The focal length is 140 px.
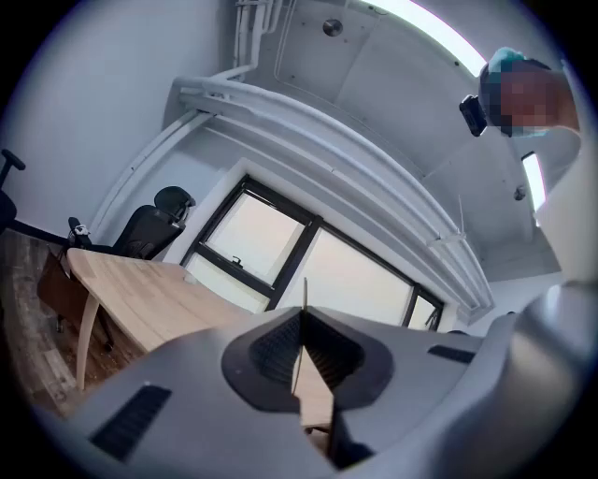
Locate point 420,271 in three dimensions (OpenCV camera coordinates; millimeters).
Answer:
(1353, 356, 1265)

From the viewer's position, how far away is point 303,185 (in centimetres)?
116.4

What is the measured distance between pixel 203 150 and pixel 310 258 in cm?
147.7

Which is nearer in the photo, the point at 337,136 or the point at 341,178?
the point at 337,136

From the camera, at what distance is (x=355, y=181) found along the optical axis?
3.299ft

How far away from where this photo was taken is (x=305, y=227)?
1391 mm

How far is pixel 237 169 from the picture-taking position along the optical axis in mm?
1129

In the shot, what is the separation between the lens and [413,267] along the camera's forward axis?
1.259 meters

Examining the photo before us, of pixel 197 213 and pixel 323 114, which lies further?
pixel 197 213

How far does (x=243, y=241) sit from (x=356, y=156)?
3.818 feet

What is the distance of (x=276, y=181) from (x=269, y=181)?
3.59 inches

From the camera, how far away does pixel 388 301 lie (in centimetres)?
144.1

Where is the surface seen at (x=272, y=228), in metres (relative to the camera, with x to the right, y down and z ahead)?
(-0.264, -0.108, 1.351)

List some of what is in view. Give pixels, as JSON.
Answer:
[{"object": "spoon", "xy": [303, 297]}]

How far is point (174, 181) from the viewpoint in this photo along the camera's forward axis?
2.962ft

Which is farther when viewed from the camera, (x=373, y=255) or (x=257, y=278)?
(x=373, y=255)

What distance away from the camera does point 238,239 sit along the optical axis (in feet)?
4.129

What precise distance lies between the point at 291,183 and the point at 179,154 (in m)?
1.119
